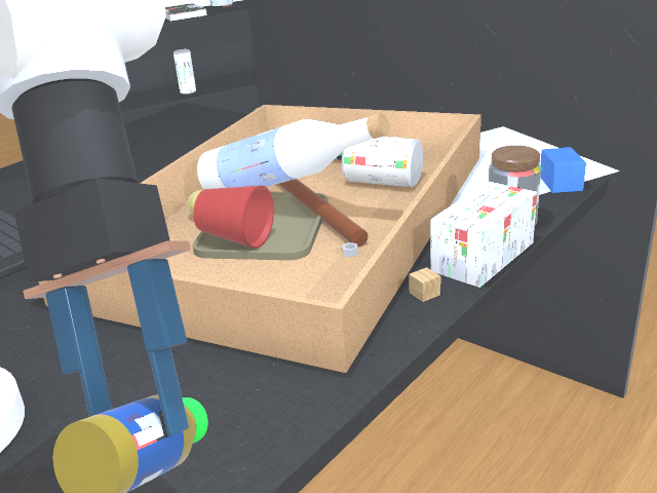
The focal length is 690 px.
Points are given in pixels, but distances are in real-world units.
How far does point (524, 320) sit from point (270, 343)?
3.332 feet

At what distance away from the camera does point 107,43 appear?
1.354ft

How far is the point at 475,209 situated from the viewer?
0.83 meters

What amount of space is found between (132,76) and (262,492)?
1.94 metres

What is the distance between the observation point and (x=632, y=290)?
139.0 cm

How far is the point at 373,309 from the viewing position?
73.5cm

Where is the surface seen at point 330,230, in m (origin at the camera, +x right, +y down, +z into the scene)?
(0.002, -0.022, 0.955)

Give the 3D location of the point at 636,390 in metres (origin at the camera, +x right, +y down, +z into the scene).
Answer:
(0.665, 0.312, 1.525)

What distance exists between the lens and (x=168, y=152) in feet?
4.28

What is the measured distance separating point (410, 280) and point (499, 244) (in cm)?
11.5

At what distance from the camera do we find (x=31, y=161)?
0.40 metres

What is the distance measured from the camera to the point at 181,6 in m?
2.15

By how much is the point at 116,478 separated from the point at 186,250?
0.13 m

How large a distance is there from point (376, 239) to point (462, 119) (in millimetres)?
329

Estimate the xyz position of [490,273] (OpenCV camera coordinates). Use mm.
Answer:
(189, 32, 815)

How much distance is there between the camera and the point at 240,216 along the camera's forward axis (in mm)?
867

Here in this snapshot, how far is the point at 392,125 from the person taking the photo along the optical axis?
1.19 meters

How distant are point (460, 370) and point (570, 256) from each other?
0.37m
